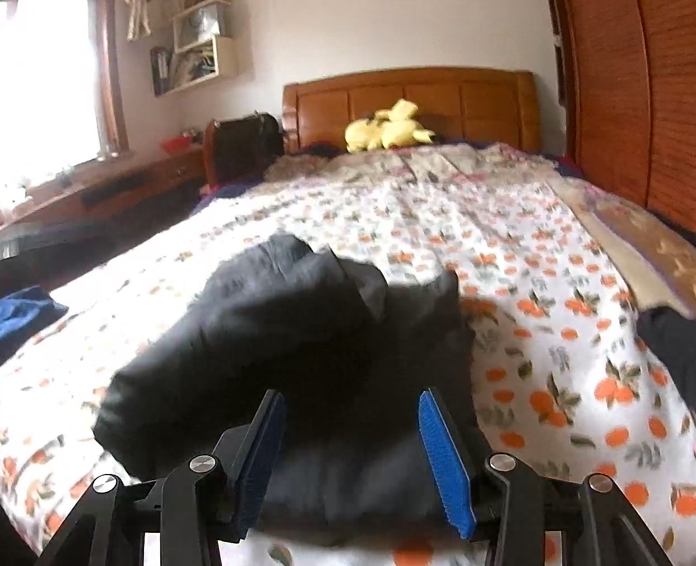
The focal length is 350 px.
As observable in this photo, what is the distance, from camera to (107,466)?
0.707ft

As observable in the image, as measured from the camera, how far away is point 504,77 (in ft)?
5.087

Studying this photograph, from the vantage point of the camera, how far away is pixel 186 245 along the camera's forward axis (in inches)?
30.52

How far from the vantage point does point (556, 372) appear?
0.920 feet

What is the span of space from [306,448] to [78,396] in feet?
1.137

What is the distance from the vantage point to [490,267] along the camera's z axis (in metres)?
0.505

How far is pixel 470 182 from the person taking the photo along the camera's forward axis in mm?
1112

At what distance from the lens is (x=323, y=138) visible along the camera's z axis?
1921 millimetres

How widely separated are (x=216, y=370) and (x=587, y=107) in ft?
5.360

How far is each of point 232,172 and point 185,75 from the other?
43.34 inches

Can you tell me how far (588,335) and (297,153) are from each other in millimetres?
1804

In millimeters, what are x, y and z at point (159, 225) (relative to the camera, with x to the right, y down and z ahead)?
(-987, -316, 1603)

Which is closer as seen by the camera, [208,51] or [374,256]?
[374,256]

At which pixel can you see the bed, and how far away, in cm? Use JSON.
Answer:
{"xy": [550, 288], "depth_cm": 41.6}

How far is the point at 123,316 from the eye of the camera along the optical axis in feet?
1.667

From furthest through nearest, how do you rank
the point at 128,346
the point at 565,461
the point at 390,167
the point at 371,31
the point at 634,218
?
1. the point at 371,31
2. the point at 390,167
3. the point at 634,218
4. the point at 128,346
5. the point at 565,461

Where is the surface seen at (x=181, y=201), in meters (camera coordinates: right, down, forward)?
(-0.934, -0.474, 1.745)

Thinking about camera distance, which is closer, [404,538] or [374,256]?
[404,538]
